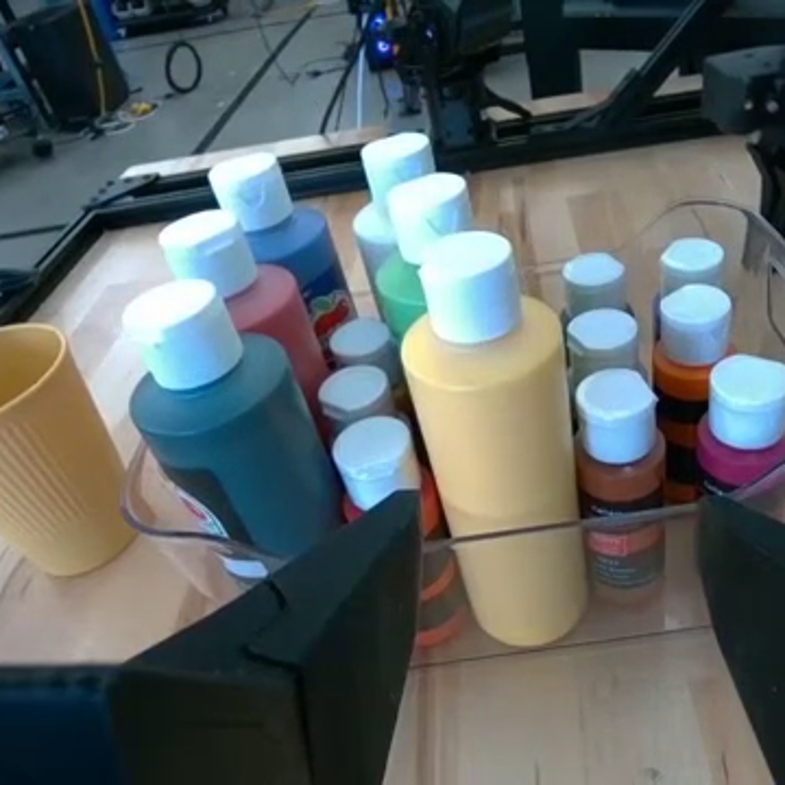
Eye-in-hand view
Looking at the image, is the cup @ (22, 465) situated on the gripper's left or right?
left

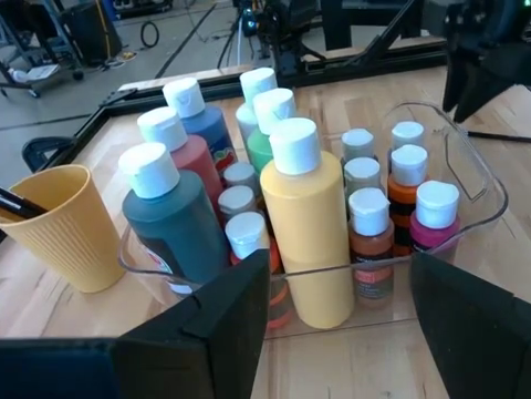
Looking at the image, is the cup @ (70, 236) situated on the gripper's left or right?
left

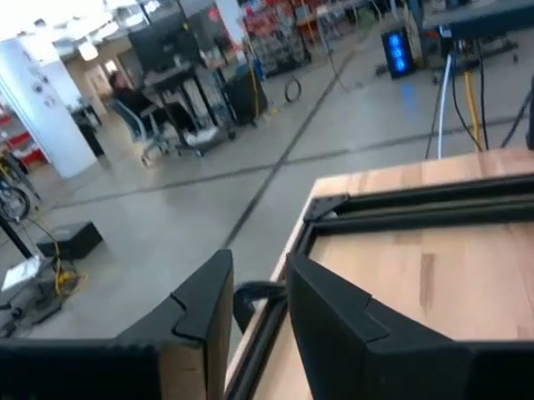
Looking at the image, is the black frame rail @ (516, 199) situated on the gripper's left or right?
right

